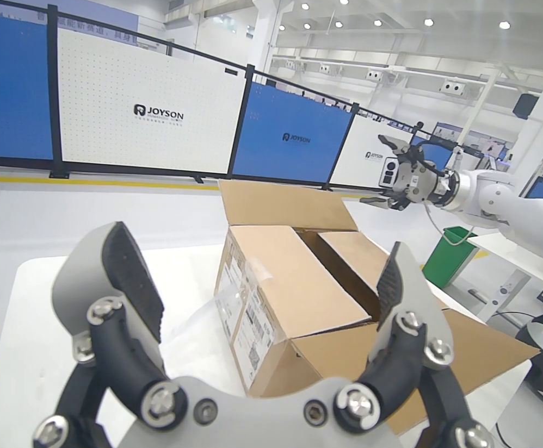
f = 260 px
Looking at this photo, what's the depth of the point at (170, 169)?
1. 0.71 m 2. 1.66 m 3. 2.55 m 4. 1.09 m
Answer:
3
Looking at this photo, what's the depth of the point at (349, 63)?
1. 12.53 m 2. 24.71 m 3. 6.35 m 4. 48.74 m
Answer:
3
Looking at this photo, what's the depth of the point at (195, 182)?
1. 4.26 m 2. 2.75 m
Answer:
2
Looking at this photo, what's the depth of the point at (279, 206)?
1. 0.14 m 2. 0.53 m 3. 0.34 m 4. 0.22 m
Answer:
2
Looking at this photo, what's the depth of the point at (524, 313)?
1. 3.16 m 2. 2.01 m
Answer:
2
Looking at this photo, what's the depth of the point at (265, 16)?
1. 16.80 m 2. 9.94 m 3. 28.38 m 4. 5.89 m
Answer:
4
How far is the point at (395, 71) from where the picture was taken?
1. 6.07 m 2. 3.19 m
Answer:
1
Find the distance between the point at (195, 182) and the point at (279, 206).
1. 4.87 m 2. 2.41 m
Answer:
2
